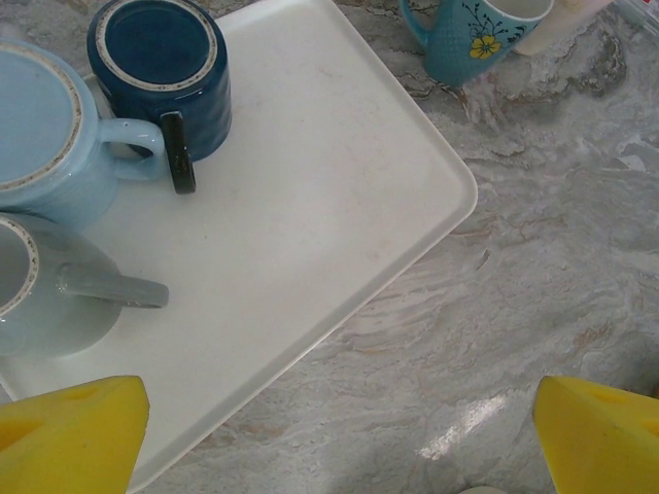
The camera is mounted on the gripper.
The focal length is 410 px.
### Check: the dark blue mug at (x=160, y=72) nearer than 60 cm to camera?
yes

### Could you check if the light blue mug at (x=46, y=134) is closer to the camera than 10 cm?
no

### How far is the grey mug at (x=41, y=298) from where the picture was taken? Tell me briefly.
19.0 cm, roughly.

